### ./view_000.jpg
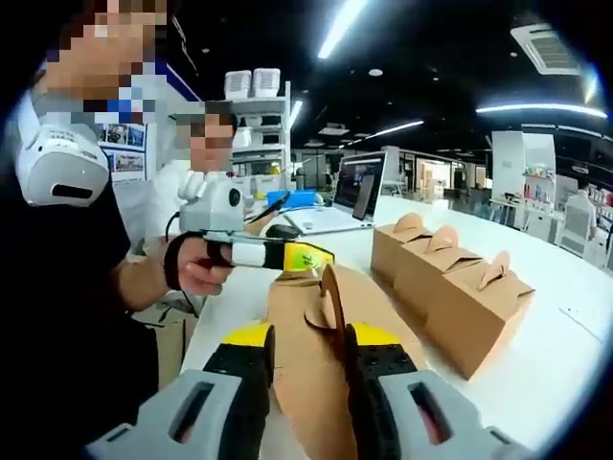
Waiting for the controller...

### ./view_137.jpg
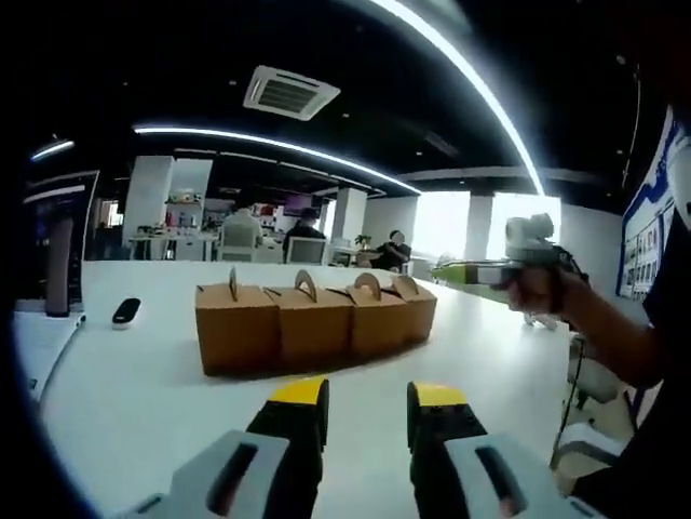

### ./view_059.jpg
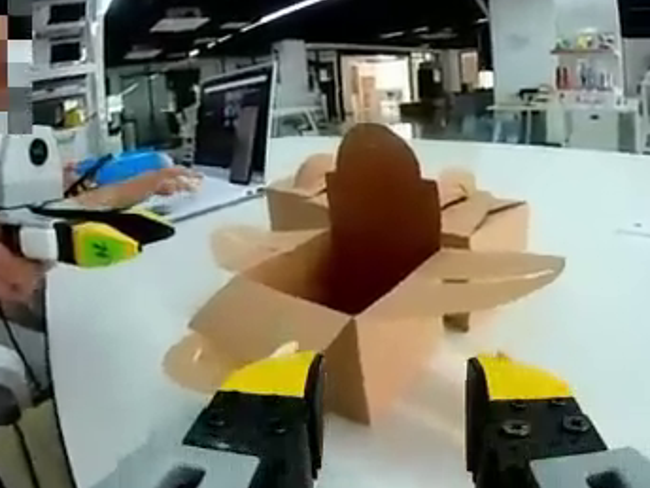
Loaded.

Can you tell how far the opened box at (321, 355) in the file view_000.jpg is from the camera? 0.10 metres
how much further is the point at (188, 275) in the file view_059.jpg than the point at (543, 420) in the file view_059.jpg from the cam 0.39 metres
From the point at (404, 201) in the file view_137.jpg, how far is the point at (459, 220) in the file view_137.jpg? 1.51 metres
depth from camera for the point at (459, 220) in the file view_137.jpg 4.44 metres
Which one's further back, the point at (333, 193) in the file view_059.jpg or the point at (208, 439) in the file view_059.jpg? the point at (333, 193) in the file view_059.jpg
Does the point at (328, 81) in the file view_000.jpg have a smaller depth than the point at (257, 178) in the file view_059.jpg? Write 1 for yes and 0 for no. 0
